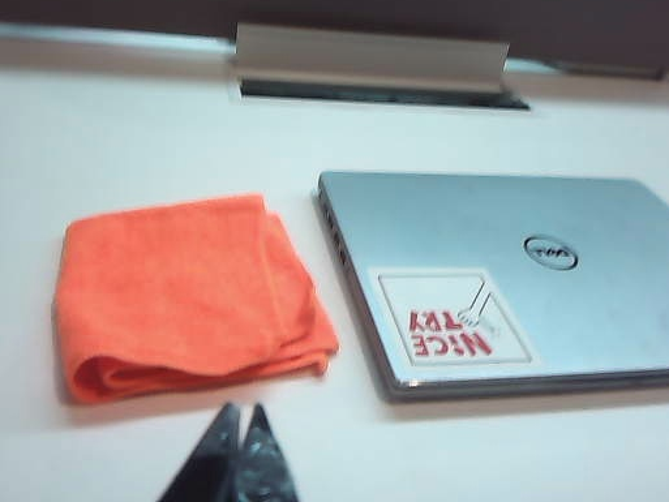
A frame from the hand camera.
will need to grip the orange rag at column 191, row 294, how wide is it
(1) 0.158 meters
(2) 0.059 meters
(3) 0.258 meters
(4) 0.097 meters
(1)
